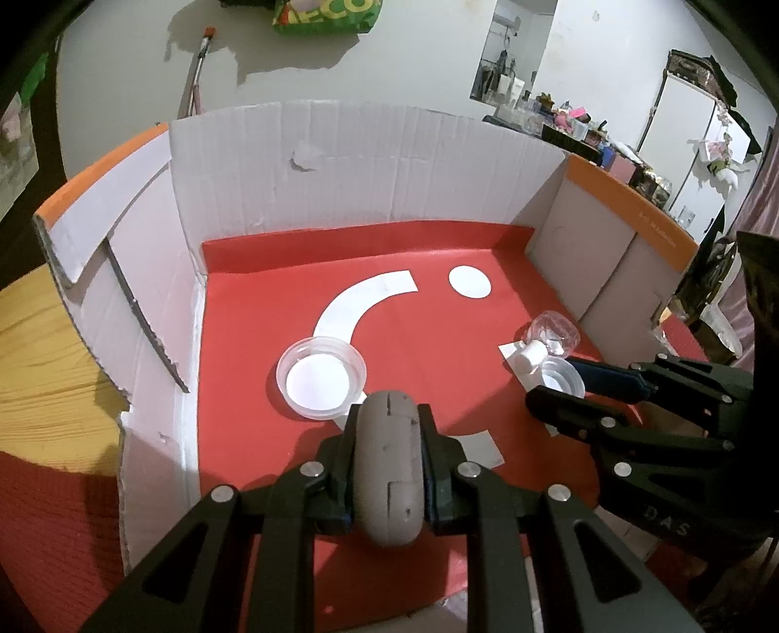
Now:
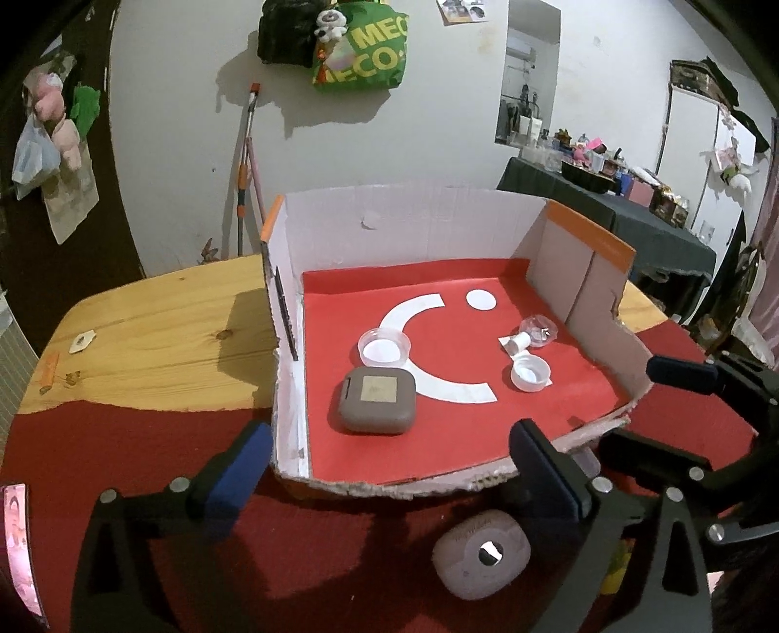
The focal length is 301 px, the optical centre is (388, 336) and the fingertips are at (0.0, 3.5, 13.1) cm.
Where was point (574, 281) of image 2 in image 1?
[599, 268]
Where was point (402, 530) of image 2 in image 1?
out of view
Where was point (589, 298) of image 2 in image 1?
[620, 295]
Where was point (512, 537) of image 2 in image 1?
out of view
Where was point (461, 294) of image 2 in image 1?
[442, 273]
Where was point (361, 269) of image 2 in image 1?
[293, 232]
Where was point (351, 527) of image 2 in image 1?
out of view
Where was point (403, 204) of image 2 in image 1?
[360, 132]
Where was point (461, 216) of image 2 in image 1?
[446, 158]
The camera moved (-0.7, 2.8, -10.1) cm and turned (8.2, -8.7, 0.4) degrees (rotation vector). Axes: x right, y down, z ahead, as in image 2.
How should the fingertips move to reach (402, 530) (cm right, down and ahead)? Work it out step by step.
In image 1: out of view, so can't triangulate
Estimated depth ≈ 14.5 cm
Right of the camera ≈ 0.8 cm
Down from the camera ≈ 11.0 cm
Offset = (right, down, depth) - fingertips = (0.8, 11.0, 14.5) - (0.0, 3.5, 13.1) = (0.8, 7.5, 1.4) cm
Between the fingers? no
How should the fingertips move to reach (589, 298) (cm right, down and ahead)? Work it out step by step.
In image 1: (620, 295)
Lens distortion: too large to triangulate
Estimated depth ≈ 24.1 cm
Right of the camera ≈ 19.3 cm
Down from the camera ≈ -3.7 cm
Offset = (right, down, depth) - fingertips = (19.3, -3.7, 24.1) - (0.0, 3.5, 13.1) = (19.3, -7.2, 11.0) cm
Between the fingers? no
